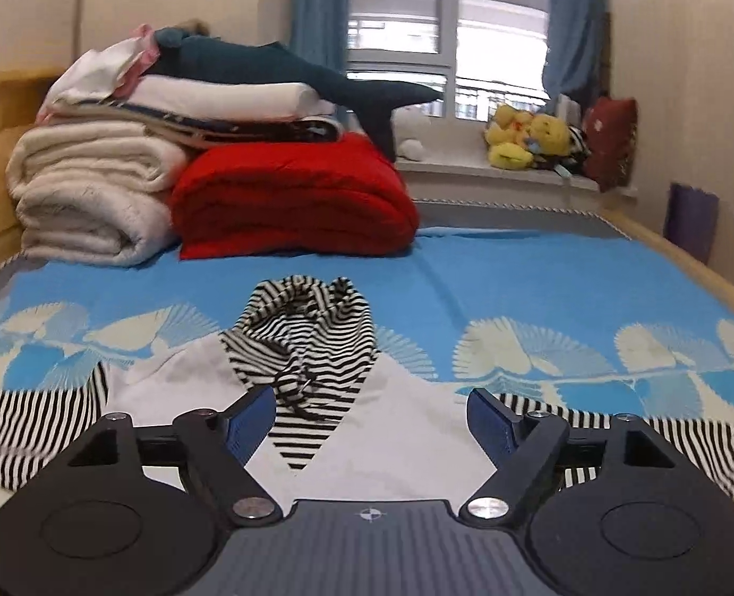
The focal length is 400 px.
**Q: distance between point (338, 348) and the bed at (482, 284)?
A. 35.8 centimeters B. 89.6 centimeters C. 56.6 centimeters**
A

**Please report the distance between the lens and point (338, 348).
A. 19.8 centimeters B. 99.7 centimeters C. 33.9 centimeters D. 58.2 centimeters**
D

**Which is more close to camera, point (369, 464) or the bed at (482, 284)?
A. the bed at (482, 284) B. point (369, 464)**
B

